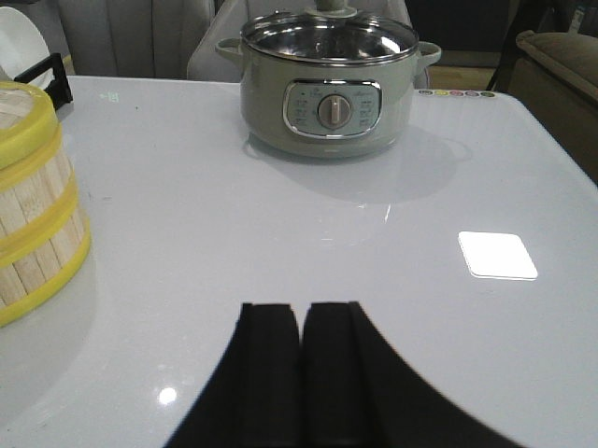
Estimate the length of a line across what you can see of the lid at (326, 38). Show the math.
Real size ≈ 23.2 cm
Opposite edges: (243, 38), (418, 38)
Size in the image = 418 − 243 = 175 px
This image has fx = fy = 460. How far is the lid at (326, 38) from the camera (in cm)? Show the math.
Distance = focal length × real size / size in the image = 460 × 23.2 / 175 = 61.0 cm
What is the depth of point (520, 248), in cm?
49.1
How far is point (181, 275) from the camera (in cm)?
44.3
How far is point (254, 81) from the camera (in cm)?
58.9
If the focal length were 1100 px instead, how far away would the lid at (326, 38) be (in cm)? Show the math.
Distance = focal length × real size / size in the image = 1100 × 23.2 / 175 = 145.8 cm
